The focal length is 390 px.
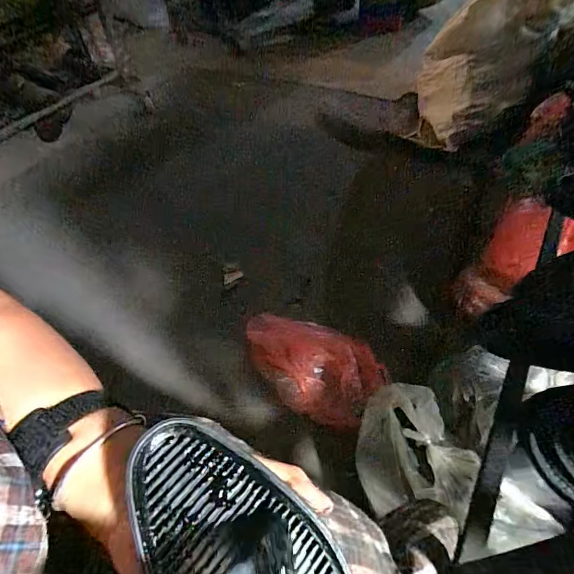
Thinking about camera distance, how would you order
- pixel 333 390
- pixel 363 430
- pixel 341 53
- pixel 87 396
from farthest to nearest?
pixel 341 53, pixel 333 390, pixel 363 430, pixel 87 396

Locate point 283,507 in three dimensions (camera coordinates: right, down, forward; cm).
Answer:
(-0.2, 12.9, 22.8)

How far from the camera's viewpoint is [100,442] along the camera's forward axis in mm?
250

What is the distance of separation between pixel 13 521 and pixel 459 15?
1.590 metres

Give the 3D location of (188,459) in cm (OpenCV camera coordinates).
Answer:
(-5.8, 10.1, 22.7)

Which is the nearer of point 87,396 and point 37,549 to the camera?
point 37,549

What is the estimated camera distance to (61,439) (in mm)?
254

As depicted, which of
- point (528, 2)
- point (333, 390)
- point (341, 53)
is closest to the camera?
point (333, 390)

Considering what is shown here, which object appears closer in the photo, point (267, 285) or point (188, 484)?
point (188, 484)

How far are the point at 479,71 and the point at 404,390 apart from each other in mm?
1236

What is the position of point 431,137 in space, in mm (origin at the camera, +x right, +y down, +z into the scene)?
(536, -554, 1441)

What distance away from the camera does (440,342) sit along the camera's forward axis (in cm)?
89.0

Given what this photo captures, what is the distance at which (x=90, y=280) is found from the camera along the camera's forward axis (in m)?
0.904

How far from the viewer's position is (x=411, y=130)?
57.80 inches

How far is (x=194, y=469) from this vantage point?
0.743ft

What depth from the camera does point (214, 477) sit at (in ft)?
0.746

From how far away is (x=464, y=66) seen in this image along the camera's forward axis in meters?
1.343

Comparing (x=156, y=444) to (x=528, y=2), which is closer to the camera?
(x=156, y=444)

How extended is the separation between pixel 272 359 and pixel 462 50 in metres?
1.222

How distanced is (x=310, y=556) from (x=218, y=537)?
0.054 meters

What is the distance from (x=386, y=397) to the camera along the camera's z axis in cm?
69.7

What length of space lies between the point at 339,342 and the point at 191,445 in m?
0.661

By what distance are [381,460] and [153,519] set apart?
20.15 inches
